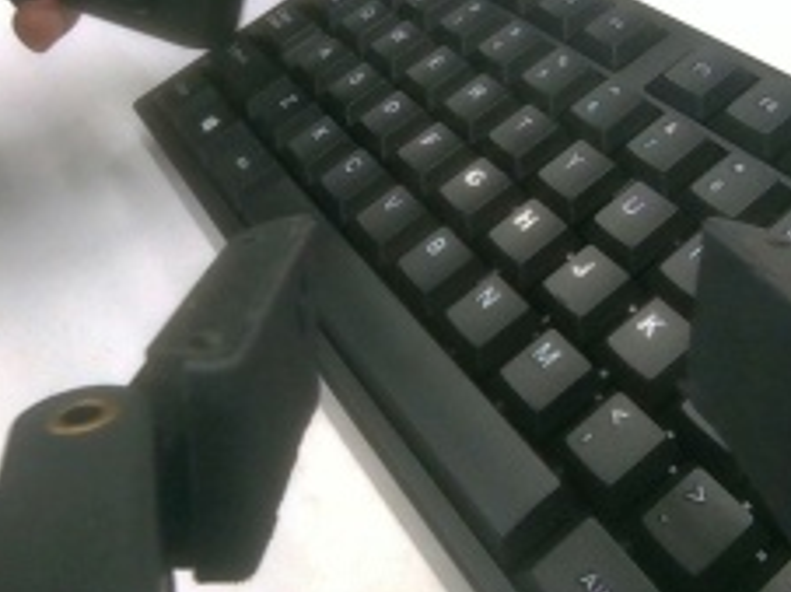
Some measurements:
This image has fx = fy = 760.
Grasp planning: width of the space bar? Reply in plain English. The space bar measures 1.7 cm across.
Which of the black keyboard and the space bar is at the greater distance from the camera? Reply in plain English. Of the black keyboard and the space bar, the one with the larger depth is the black keyboard.
